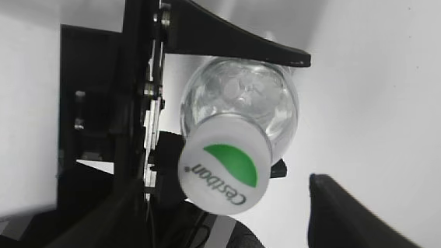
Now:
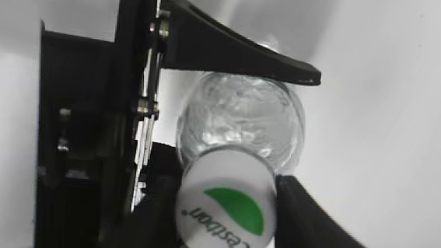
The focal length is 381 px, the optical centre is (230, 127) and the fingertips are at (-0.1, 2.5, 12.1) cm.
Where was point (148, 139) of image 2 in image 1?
[155, 124]
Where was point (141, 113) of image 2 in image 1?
[147, 96]
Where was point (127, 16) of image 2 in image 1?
[133, 8]
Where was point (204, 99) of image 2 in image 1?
[205, 83]
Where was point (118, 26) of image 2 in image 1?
[125, 19]
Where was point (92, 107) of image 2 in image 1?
[104, 88]
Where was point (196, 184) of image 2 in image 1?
[197, 143]
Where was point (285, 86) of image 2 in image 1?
[278, 70]
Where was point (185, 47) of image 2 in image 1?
[185, 33]
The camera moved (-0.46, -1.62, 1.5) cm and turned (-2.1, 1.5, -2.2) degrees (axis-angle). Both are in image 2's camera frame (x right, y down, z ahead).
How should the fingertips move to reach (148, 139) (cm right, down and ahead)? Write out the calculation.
Match in image 1: (155, 124)
Lens distortion: small
With the camera's turn undone = (155, 124) rotated by (2.1, -1.5, 2.2) degrees = (145, 107)
Shift in y = 107 - 139 = -32 px
Pixels from centre = 107 - 127 = -20 px
Depth = (focal length * move down - pixels from centre * move ahead) / shift = (381 * (-1.62) - (-20) * 1.5) / (-32) = (-617.22 - (-30)) / (-32) = -587.22 / (-32) = 18.4 cm
Right of the camera = (x - centre x) * depth / focal length = (148 - 230) * 18.4 / 381 = -4.0 cm
Down from the camera = (y - centre y) * depth / focal length = (139 - 127) * 18.4 / 381 = 0.6 cm
Offset = (right, down, depth) - fingertips = (-4.0, 0.6, 18.4) - (-0.1, 2.5, 12.1) = (-3.9, -1.9, 6.3) cm
Between the fingers? no
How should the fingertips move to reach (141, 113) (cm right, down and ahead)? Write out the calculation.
Match in image 1: (147, 96)
Lens distortion: small
With the camera's turn undone = (147, 96) rotated by (2.1, -1.5, 2.2) degrees = (138, 78)
Shift in y = 78 - 113 = -35 px
Pixels from centre = 78 - 127 = -49 px
Depth = (focal length * move down - pixels from centre * move ahead) / shift = (381 * (-1.62) - (-49) * 1.5) / (-35) = (-617.22 - (-73.5)) / (-35) = -543.72 / (-35) = 15.5 cm
Right of the camera = (x - centre x) * depth / focal length = (141 - 230) * 15.5 / 381 = -3.6 cm
Down from the camera = (y - centre y) * depth / focal length = (113 - 127) * 15.5 / 381 = -0.6 cm
Offset = (right, down, depth) - fingertips = (-3.6, -0.6, 15.5) - (-0.1, 2.5, 12.1) = (-3.5, -3.1, 3.4) cm
Between the fingers? no
